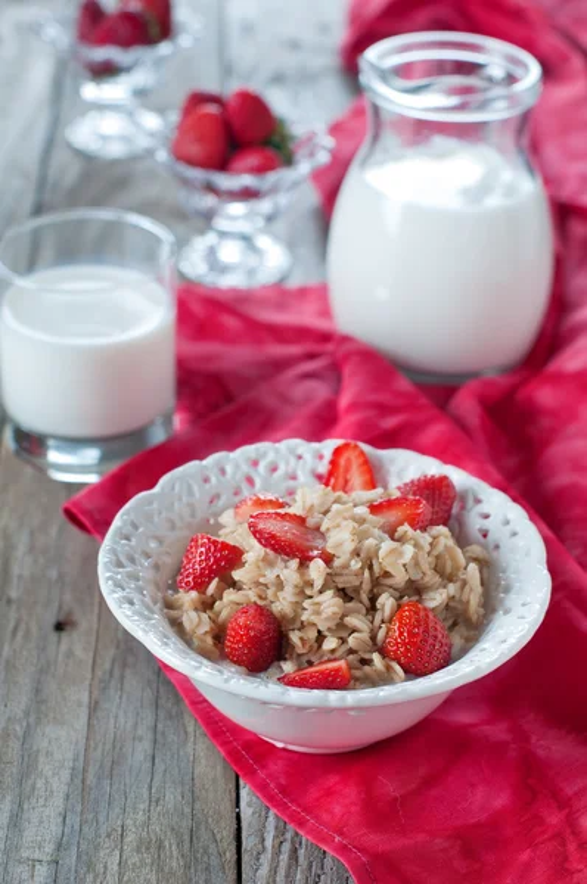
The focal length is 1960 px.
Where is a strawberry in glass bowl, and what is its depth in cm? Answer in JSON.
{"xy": [238, 183], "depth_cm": 106.2}
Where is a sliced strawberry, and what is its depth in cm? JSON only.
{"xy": [289, 537], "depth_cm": 75.1}
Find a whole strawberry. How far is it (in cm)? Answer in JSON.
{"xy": [418, 640], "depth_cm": 72.2}
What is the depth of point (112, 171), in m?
1.221
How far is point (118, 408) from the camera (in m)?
0.923
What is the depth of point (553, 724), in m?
0.777
